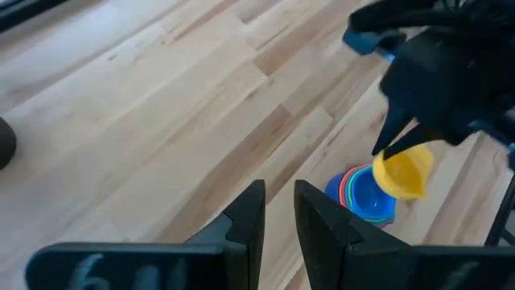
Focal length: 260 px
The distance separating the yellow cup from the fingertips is nineteen centimetres.
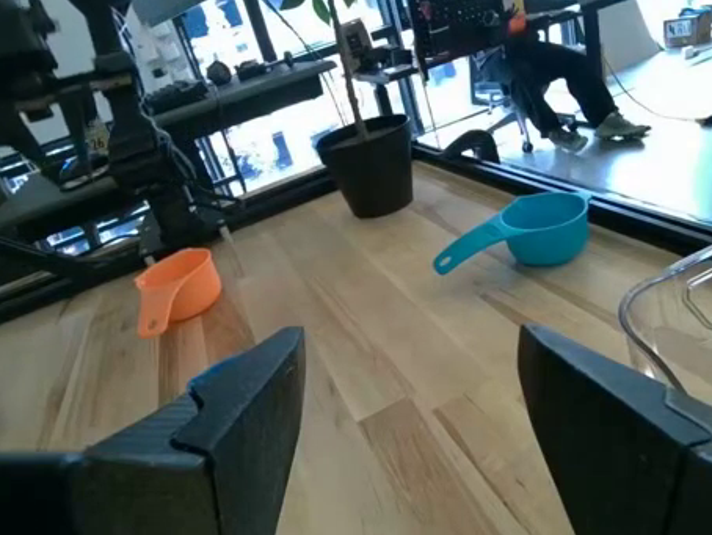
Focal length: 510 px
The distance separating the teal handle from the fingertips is thirty-two centimetres.
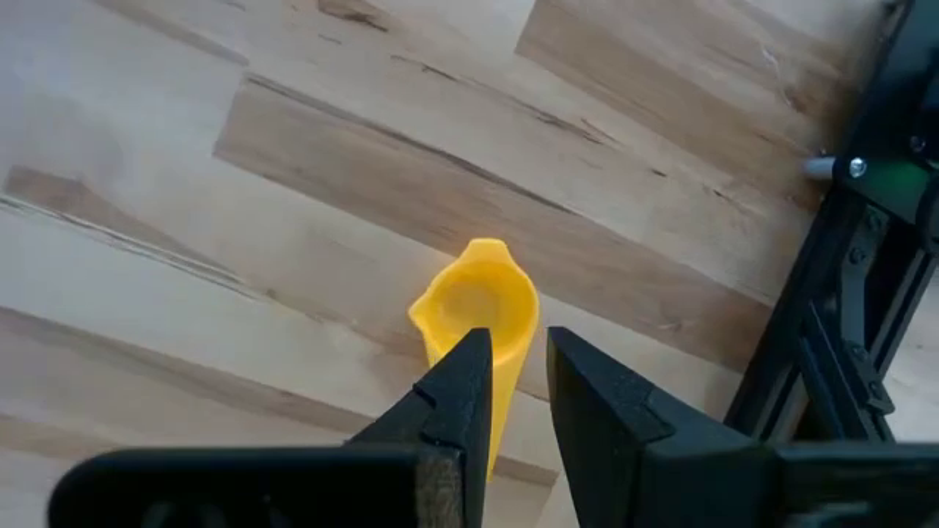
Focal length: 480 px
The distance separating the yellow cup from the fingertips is eleven centimetres.
